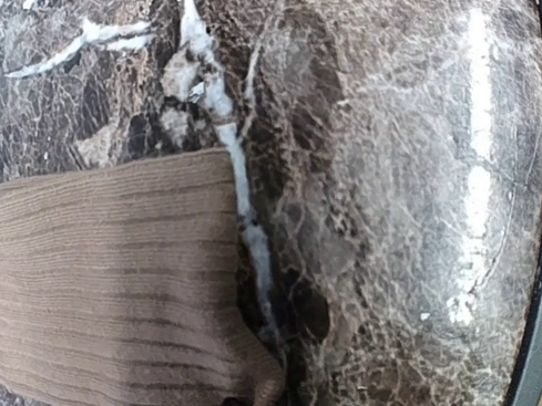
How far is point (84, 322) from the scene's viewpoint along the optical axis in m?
0.099

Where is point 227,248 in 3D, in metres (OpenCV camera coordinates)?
(-0.010, 0.011, 0.091)

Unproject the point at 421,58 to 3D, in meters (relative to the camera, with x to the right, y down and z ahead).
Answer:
(0.037, -0.035, 0.083)

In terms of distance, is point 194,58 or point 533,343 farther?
point 194,58

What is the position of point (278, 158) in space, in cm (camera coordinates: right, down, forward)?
(0.2, -1.1, 9.3)

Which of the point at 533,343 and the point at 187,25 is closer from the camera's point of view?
the point at 533,343

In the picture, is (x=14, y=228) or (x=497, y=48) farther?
(x=14, y=228)

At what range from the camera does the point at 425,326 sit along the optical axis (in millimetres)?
85

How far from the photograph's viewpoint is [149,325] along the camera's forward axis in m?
0.093

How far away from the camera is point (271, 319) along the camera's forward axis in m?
0.095

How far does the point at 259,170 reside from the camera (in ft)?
0.310

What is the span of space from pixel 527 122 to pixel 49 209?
0.130 m

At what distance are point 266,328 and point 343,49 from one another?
2.88 inches

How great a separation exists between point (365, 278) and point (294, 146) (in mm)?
36

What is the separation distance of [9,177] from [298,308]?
11.5 cm

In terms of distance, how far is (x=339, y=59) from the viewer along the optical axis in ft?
0.290

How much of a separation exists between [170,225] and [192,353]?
3.3 centimetres

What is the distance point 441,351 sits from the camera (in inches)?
3.29

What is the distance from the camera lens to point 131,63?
10.4cm

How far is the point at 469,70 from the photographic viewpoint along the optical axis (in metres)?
0.080

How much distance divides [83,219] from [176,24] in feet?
0.201
